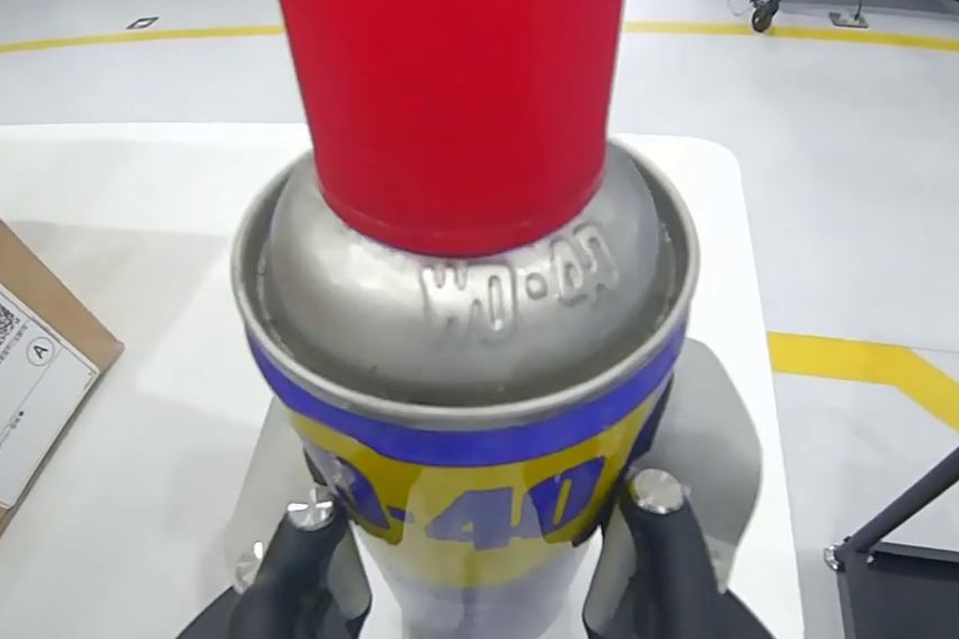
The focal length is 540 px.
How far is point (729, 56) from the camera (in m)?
1.668
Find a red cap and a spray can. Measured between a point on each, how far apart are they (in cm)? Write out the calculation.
Red cap: at (448, 10), depth ≈ 4.3 cm
Spray can: at (463, 288), depth ≈ 6.0 cm
Gap across the image ≈ 2.0 cm
Depth gap = 6.0 - 4.3 = 1.7 cm
Straight-line distance = √(gap across the image² + depth gap²) = √(2.0² + 1.7²) = 2.6 cm
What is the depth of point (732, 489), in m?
0.095
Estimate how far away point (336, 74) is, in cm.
5.0
